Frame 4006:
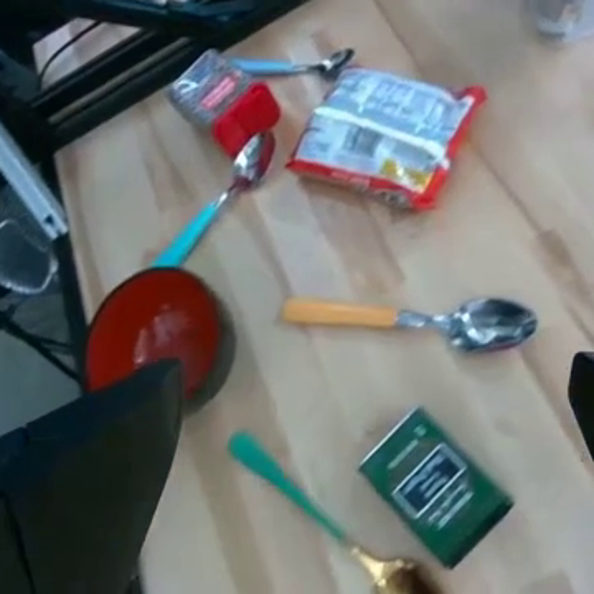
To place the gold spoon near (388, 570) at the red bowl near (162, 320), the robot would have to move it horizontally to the left in the image.
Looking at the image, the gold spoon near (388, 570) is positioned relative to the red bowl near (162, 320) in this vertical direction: down.
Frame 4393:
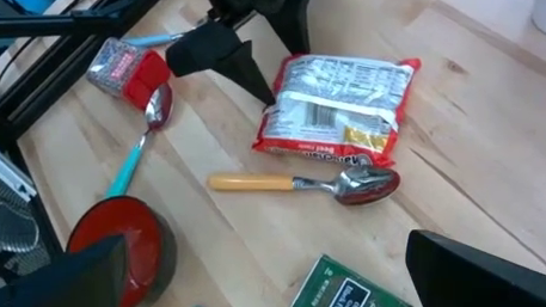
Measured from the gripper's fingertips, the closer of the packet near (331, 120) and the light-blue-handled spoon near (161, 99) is the packet.
